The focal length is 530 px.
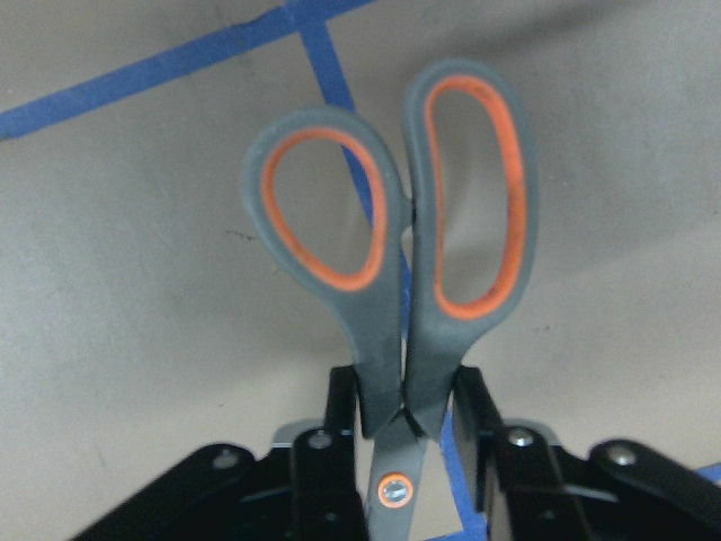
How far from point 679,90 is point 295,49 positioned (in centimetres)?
14.6

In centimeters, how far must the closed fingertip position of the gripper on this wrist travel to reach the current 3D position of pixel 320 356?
8.0

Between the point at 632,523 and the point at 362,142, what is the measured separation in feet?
0.350

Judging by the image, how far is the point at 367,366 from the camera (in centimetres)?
14.7

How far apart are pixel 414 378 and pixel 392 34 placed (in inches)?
4.89

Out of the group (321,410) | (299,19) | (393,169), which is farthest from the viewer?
(321,410)

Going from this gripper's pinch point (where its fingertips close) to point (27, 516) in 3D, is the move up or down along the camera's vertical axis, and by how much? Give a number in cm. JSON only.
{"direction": "down", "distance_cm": 8.2}

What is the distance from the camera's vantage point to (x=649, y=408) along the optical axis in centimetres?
24.0

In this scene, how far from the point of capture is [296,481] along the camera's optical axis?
0.096m

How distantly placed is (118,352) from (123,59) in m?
0.121

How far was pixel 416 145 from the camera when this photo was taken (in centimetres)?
14.6

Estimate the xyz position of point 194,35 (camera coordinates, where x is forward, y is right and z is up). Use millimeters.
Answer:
(194, -65, 86)

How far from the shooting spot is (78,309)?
0.737 ft

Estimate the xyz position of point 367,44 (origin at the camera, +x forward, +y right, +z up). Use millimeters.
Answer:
(194, -1, 82)

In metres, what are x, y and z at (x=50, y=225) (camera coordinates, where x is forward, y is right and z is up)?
(0.214, -0.130, 0.018)

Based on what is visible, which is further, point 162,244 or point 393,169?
point 162,244

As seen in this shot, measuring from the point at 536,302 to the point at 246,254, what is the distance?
0.408 ft

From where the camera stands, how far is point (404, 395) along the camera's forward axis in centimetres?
15.4

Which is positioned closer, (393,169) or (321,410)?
(393,169)

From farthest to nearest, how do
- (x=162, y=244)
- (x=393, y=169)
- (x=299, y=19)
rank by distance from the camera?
(x=162, y=244) > (x=299, y=19) > (x=393, y=169)

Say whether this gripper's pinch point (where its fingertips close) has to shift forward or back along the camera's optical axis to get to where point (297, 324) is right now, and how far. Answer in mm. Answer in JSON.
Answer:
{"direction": "forward", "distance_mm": 68}

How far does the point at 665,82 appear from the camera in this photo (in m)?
0.199

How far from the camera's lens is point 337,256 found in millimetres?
219

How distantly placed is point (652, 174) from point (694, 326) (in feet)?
0.234

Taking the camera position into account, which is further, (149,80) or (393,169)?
(149,80)

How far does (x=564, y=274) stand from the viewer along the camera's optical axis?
22.1 centimetres

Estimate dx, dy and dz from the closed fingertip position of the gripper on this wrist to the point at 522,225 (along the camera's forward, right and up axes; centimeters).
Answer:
(1.7, 3.9, 5.3)
